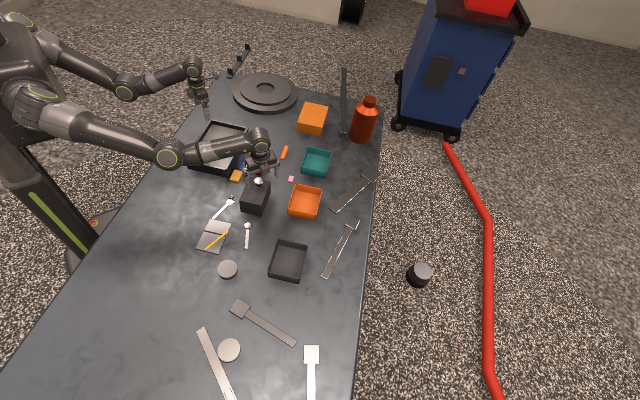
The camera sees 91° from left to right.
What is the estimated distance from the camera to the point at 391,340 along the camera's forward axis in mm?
1893

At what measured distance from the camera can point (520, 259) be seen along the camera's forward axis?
235.9cm

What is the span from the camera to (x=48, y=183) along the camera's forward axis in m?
1.266

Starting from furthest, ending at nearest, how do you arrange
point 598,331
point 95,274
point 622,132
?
point 622,132 → point 598,331 → point 95,274

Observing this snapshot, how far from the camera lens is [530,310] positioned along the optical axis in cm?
212.1

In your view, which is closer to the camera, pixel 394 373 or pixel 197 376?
pixel 197 376

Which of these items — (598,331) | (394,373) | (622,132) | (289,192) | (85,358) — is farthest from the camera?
(622,132)

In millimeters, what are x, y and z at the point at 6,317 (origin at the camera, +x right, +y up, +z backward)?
(-1692, -634, -1717)

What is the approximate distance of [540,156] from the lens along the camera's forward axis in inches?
123.00

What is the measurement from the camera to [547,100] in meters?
3.783

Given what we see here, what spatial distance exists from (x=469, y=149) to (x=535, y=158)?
0.668m

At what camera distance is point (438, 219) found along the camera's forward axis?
8.172 ft

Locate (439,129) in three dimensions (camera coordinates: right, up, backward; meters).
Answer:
(1.104, 0.652, -2.940)

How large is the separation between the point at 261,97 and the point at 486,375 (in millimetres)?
1971

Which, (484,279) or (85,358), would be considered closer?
(85,358)

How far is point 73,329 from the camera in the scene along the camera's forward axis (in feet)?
3.182

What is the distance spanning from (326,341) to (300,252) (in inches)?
12.98

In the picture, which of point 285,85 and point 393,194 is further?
point 393,194

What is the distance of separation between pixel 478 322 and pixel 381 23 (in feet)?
13.450

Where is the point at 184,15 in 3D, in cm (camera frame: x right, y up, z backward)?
(-167.7, 228.3, -393.7)

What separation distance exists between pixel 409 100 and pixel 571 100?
99.11 inches

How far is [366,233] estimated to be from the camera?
1.312m

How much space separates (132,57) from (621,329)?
472.3 centimetres
